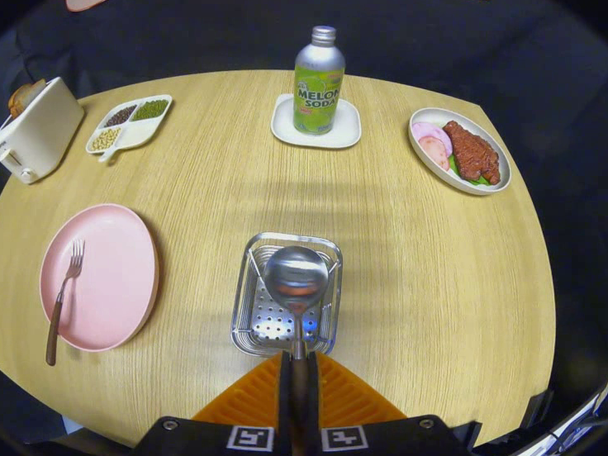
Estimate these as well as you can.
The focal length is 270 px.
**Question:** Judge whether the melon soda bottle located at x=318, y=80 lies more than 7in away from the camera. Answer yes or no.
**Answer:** Yes

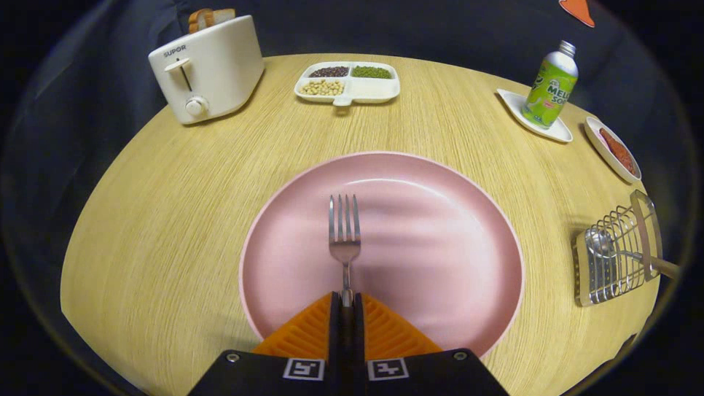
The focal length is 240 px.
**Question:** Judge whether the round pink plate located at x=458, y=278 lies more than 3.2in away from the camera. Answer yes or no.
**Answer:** Yes

